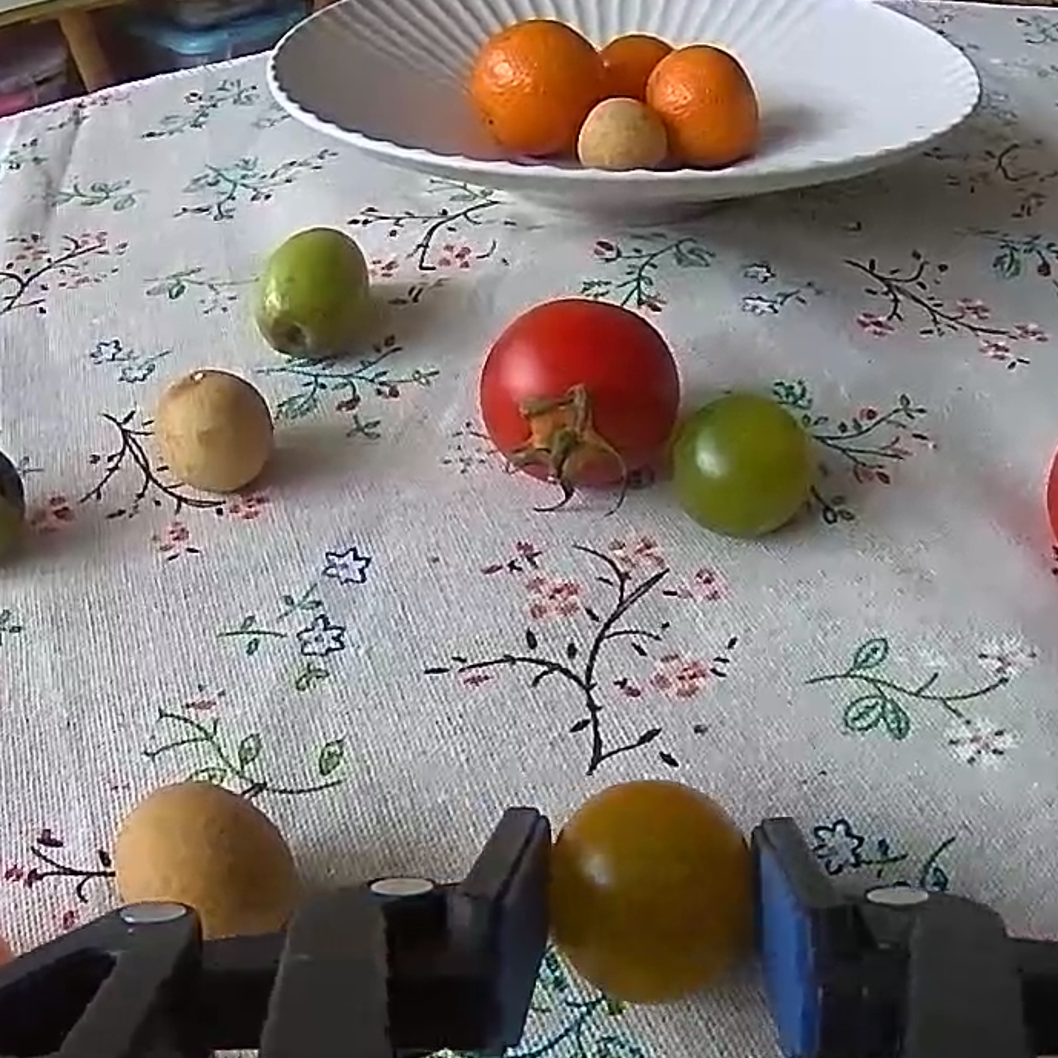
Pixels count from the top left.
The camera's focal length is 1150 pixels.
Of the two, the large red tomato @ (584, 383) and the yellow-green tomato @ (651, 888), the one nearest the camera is the yellow-green tomato.
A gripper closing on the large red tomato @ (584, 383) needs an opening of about 1.5 in.
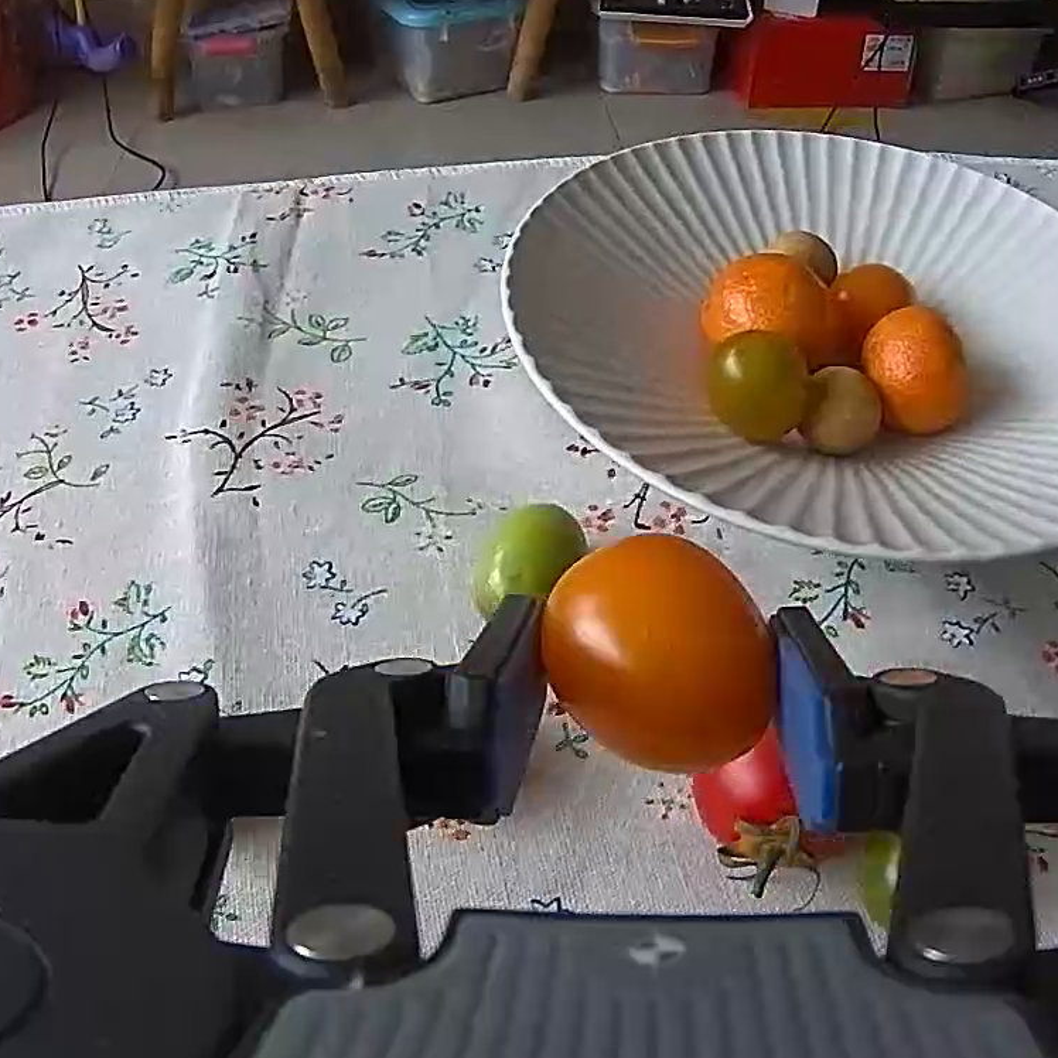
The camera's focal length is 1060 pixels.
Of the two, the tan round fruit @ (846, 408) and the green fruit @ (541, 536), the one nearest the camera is the green fruit.
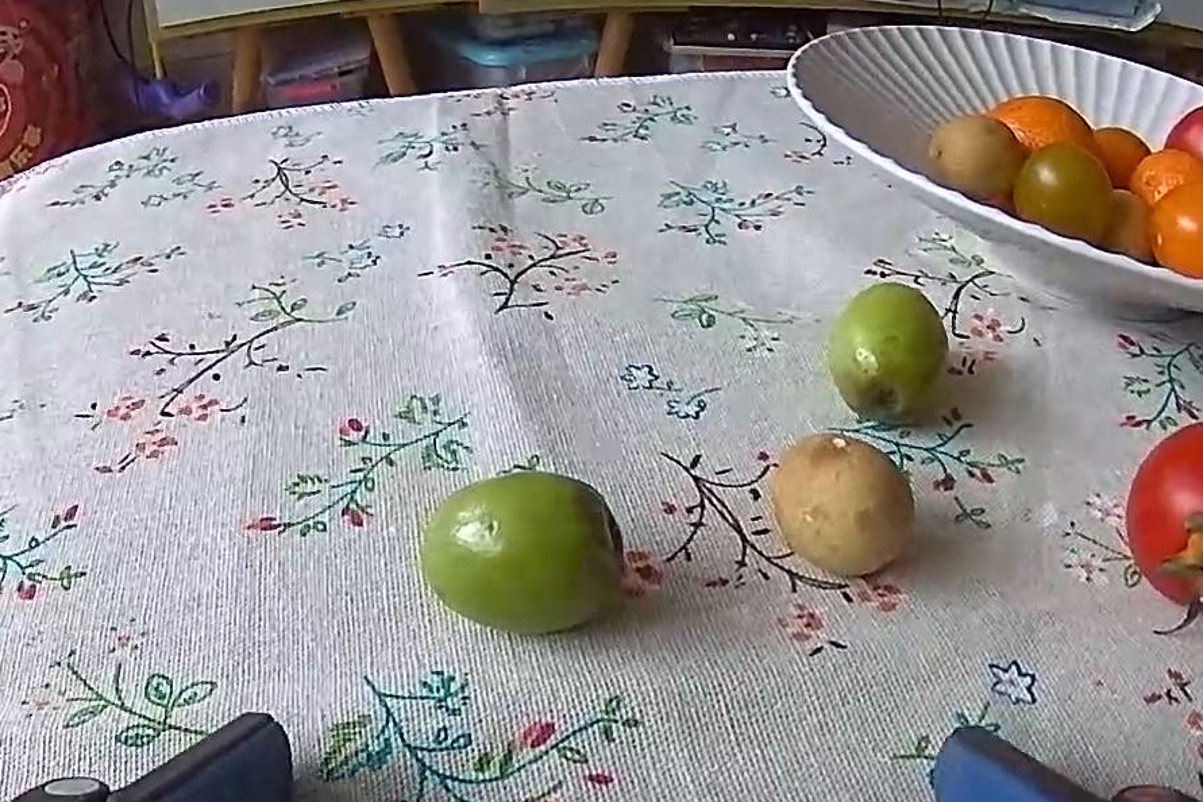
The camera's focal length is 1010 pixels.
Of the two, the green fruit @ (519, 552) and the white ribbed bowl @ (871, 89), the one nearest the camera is the green fruit.
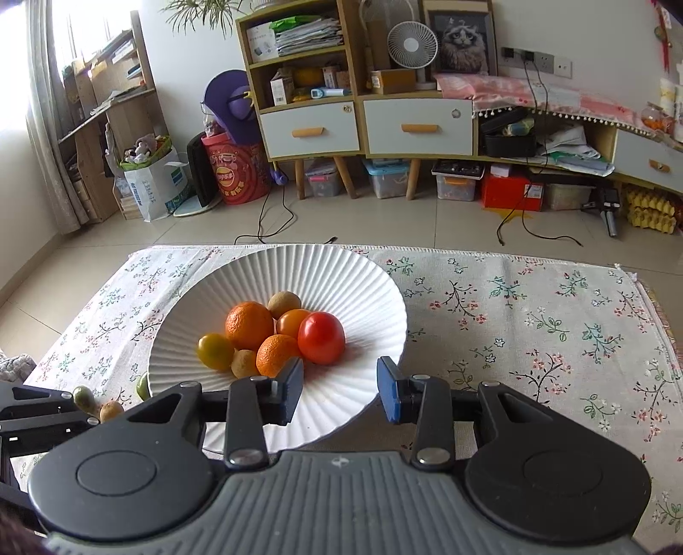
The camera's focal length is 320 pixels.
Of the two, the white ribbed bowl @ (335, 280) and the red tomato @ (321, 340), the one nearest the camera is the red tomato.
